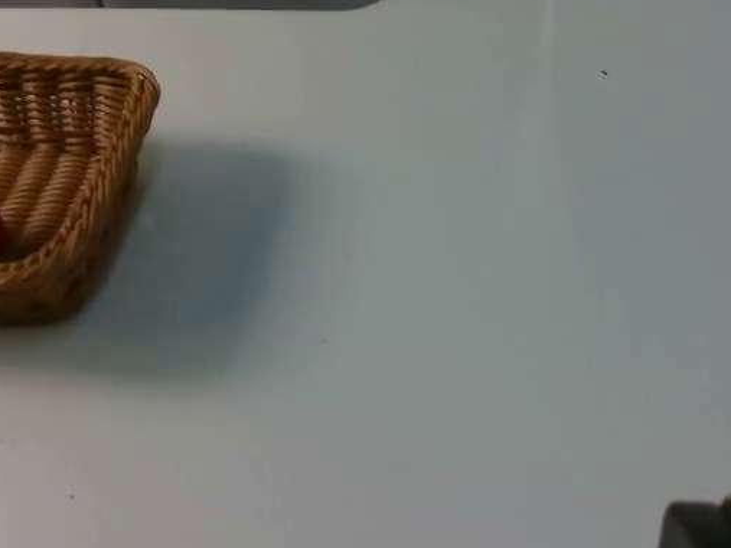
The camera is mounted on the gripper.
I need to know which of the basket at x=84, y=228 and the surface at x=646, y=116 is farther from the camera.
The surface at x=646, y=116
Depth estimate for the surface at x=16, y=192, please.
59 cm
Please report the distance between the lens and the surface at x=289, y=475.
44 cm
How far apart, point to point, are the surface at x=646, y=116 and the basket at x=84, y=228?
39 cm
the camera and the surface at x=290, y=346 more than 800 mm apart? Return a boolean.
False
